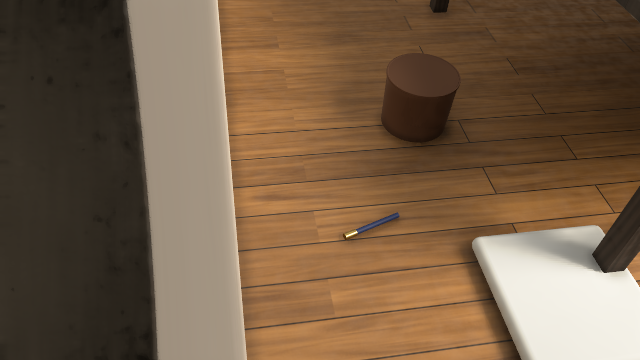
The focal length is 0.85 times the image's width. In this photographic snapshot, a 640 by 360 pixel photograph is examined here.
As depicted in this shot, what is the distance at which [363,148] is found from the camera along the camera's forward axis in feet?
6.520

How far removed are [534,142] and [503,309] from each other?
2.649ft

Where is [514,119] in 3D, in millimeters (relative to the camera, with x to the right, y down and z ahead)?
(762, -237, 2153)

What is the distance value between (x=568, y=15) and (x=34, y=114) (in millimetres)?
3028

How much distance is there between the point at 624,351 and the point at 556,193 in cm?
61.2

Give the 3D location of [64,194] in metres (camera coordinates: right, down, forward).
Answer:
(-0.081, 0.005, 0.174)

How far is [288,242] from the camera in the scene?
167.6 cm

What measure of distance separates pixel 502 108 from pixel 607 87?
526mm

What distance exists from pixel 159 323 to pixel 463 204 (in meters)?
1.871

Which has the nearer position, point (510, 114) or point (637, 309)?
point (637, 309)

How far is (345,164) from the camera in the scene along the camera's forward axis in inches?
75.78

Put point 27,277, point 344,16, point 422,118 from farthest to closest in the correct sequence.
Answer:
point 344,16 → point 422,118 → point 27,277

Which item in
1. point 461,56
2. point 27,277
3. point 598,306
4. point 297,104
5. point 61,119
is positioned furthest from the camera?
point 461,56

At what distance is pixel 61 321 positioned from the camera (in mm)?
161

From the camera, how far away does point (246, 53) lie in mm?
2362

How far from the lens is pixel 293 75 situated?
2.271 m

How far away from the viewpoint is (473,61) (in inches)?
95.22

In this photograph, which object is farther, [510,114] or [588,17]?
[588,17]

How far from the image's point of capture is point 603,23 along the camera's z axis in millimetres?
2717

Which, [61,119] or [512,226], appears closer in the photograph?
[61,119]

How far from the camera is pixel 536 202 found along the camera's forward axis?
1850 mm

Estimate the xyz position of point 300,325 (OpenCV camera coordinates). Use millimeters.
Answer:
(-53, 393, 1485)

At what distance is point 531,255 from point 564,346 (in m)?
0.288
